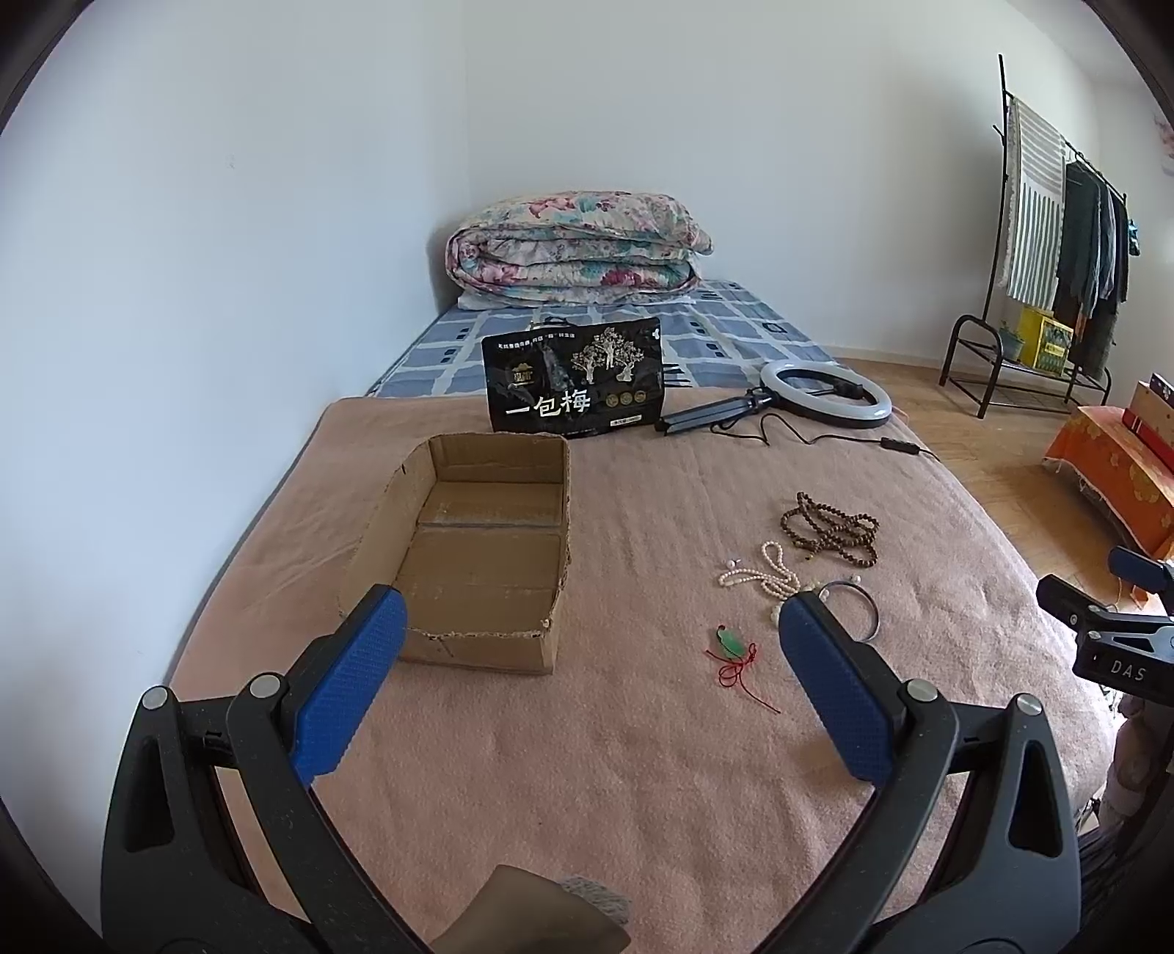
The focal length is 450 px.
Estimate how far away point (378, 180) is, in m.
0.74
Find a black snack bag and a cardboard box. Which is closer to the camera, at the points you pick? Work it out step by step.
Black snack bag: at (560, 379), depth ~ 57.1 cm
Cardboard box: at (467, 531), depth ~ 44.6 cm
Comparison: 44.6 < 57.1
Closer to the camera: cardboard box
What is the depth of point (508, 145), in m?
1.35
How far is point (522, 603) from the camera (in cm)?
37.3
